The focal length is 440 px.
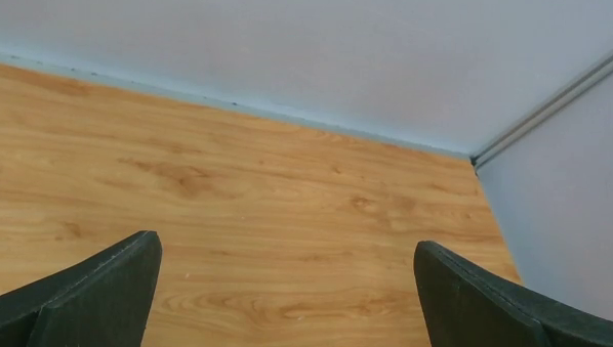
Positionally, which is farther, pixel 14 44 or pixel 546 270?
pixel 546 270

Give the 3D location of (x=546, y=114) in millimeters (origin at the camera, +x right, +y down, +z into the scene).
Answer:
(503, -124, 950)

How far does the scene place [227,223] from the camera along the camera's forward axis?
618 millimetres

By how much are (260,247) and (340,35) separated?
13.73 inches

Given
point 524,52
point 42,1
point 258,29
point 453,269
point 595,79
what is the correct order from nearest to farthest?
point 453,269 < point 42,1 < point 258,29 < point 524,52 < point 595,79

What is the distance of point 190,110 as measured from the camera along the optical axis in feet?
2.298

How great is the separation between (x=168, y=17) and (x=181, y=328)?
1.356ft

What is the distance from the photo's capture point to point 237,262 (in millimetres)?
592

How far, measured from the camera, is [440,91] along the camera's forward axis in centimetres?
85.9

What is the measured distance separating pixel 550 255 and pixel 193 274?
2.431 feet

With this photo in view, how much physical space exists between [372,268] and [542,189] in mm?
477

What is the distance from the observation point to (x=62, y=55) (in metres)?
0.618

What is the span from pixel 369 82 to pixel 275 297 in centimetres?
41.9

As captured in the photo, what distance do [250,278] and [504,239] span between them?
0.668 m

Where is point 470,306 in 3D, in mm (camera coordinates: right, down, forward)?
(38, 31, 103)

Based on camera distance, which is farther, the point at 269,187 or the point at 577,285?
the point at 577,285

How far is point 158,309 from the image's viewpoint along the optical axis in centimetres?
50.6

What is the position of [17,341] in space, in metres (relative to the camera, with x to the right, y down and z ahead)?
(-0.048, 0.028, 0.069)

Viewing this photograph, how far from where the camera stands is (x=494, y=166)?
3.469 ft

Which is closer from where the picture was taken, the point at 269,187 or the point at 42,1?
the point at 42,1

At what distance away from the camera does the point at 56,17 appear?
574 mm

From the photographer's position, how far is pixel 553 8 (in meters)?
0.744

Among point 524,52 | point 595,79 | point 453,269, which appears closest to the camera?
point 453,269
